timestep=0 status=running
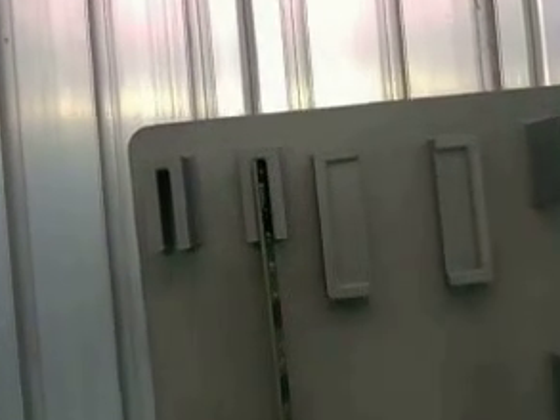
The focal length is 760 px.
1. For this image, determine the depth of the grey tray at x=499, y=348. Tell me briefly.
Approximately 30.3 cm.
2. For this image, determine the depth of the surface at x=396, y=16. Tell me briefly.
Maybe 31.2 cm.
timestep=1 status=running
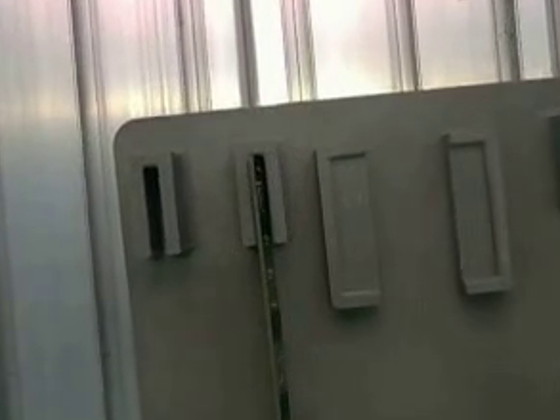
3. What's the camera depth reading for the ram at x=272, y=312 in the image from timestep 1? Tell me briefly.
Maybe 27.6 cm.
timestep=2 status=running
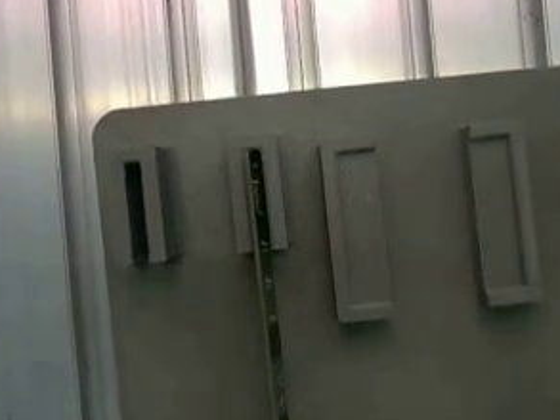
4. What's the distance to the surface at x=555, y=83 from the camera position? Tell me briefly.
24.7 cm or so.
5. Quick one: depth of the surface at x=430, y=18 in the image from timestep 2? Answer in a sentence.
The depth is 25.3 cm.
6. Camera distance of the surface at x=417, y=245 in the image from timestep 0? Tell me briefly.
Around 30.2 cm.
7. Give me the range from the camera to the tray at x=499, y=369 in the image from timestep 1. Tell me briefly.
27.7 cm from the camera.
